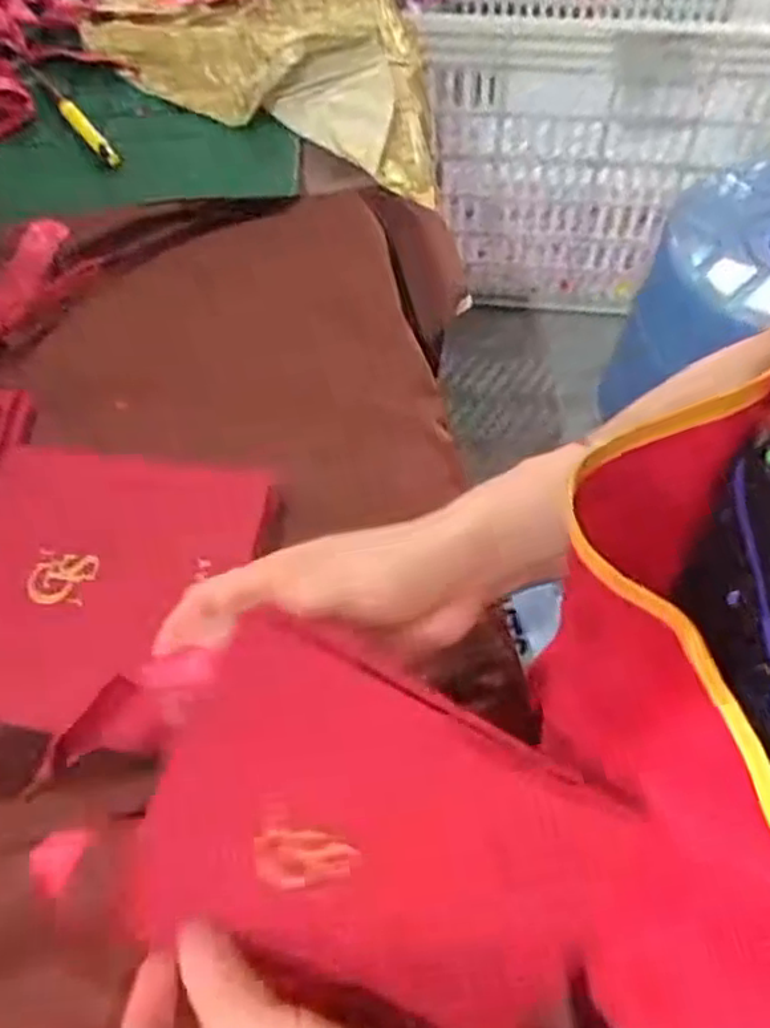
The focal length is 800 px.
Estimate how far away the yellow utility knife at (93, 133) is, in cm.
55.1
